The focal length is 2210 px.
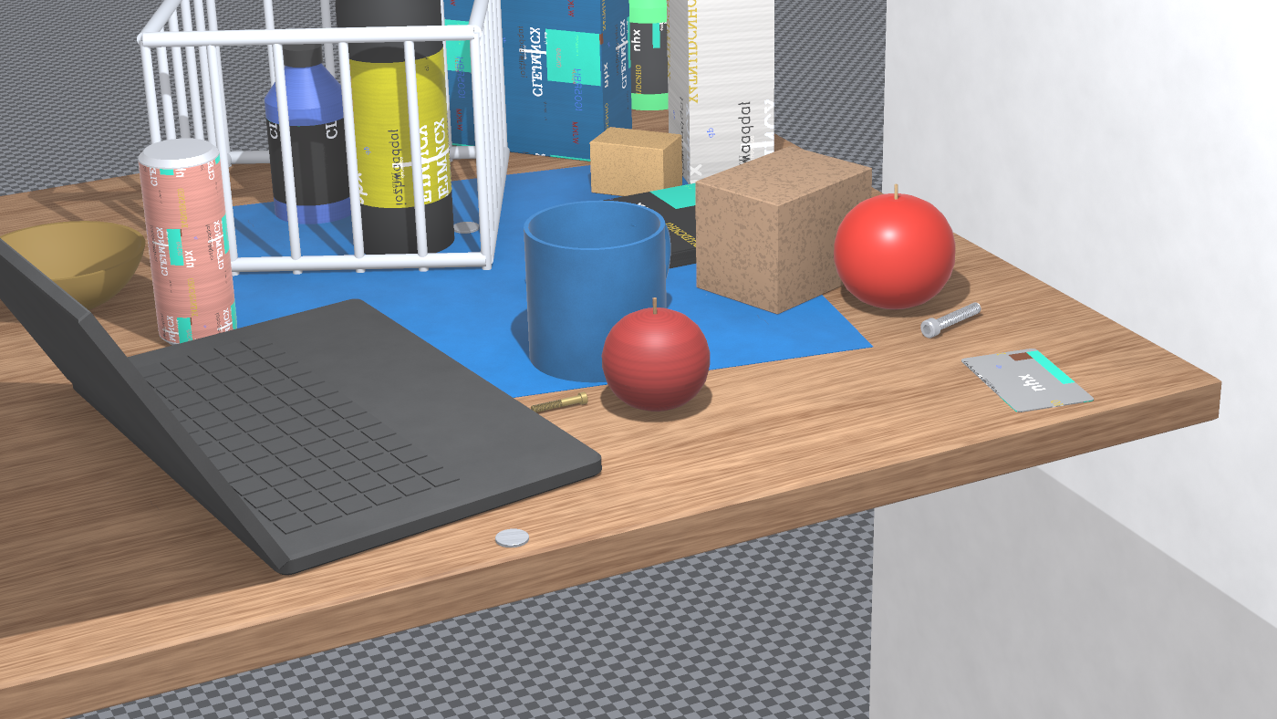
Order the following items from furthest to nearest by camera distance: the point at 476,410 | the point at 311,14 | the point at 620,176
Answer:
the point at 311,14 > the point at 620,176 > the point at 476,410

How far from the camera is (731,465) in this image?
1315mm

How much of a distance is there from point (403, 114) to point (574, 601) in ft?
4.50

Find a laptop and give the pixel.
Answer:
(307,422)

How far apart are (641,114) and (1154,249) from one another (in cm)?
46.0

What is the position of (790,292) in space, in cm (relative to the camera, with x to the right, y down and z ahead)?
(10.5, -4.6, 152.6)

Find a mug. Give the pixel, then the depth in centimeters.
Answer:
[589, 280], 139.8 centimeters

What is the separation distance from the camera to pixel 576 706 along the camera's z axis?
2643mm

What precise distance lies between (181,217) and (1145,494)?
0.88 m

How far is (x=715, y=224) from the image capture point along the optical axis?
1538 mm

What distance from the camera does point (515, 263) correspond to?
1.62 meters

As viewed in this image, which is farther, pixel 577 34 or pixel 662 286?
pixel 577 34

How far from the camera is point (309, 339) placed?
147.1cm

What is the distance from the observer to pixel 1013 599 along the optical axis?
6.946 ft

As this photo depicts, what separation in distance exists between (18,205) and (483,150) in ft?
1.41

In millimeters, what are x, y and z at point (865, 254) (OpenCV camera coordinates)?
(153, -71, 1490)

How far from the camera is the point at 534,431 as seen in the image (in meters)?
1.33

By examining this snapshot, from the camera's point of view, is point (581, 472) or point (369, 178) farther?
point (369, 178)

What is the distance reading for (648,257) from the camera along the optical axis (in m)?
1.41
